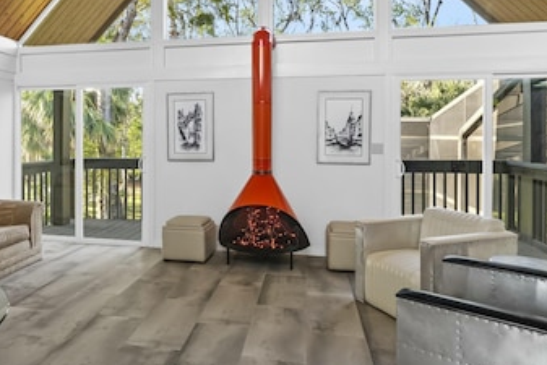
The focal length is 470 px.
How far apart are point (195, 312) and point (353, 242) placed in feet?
5.88

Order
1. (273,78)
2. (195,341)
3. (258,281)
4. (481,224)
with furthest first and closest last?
1. (273,78)
2. (258,281)
3. (481,224)
4. (195,341)

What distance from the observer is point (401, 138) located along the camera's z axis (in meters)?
5.10

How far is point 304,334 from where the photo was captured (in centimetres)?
321

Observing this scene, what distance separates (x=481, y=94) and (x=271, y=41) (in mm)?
2221

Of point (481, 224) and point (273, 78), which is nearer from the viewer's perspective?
point (481, 224)

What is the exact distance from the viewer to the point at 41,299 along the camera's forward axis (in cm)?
365

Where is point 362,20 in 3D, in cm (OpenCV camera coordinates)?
(95, -178, 506)

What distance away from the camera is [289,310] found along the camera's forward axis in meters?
3.64

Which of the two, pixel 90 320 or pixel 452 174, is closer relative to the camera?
pixel 90 320

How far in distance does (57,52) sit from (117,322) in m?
3.69

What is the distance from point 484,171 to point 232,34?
9.93 feet

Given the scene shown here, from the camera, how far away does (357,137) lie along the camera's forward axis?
5.07 m

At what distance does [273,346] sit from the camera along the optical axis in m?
3.01

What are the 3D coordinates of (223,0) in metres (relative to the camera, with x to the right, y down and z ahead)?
(-0.59, -2.12, 5.19)

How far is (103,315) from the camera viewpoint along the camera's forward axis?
11.1 feet

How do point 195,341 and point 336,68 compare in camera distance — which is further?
point 336,68

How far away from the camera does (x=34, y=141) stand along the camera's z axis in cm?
560

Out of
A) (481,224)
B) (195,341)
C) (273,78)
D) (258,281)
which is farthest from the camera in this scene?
(273,78)

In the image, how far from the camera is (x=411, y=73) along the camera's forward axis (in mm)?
5003

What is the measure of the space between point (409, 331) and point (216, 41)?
393 cm

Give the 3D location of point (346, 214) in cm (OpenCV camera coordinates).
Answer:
(75, 32, 516)

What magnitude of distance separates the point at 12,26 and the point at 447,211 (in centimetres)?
511
